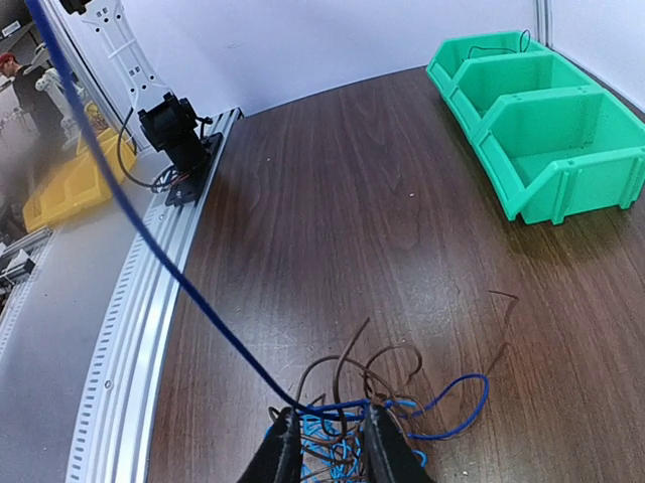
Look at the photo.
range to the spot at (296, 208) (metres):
0.415
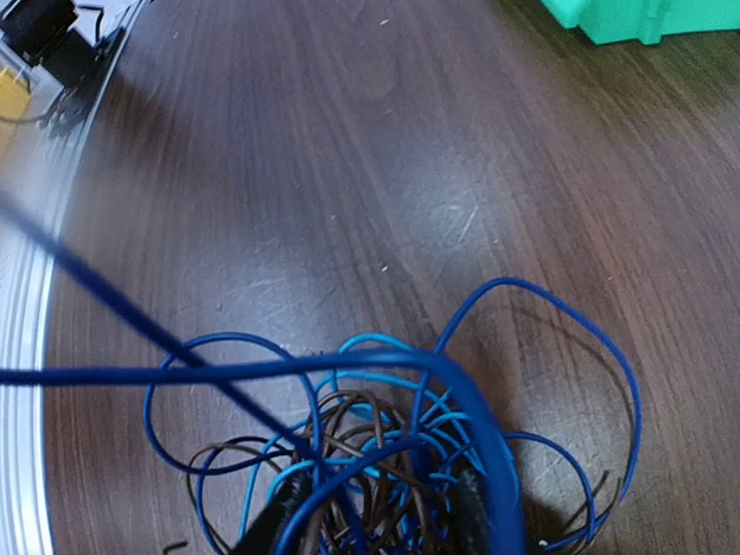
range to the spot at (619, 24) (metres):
0.151
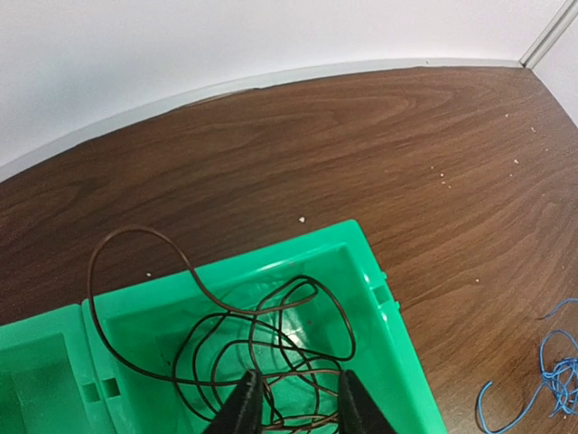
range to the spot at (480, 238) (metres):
0.238
